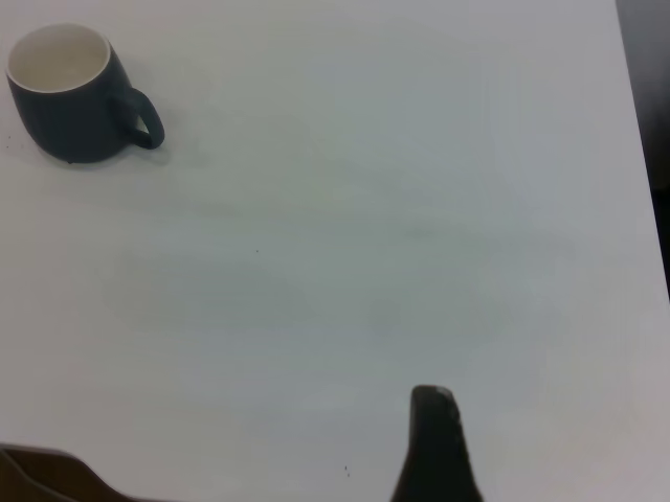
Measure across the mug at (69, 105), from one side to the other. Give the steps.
Actual size ≈ 9.5 cm
Edges: (30, 133), (123, 69)
Size in pixels = sqrt((123 - 30)^2 + (133 - 69)^2) = 113 px
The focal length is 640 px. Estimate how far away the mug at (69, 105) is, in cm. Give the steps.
Distance = focal length * actual size / size in pixels = 640 * 9.5 / 113 = 53.8 cm
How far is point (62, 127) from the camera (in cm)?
51.7
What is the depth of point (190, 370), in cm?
47.7
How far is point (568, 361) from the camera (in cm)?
49.4
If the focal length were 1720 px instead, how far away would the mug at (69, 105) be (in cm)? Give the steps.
Distance = focal length * actual size / size in pixels = 1720 * 9.5 / 113 = 144.6 cm
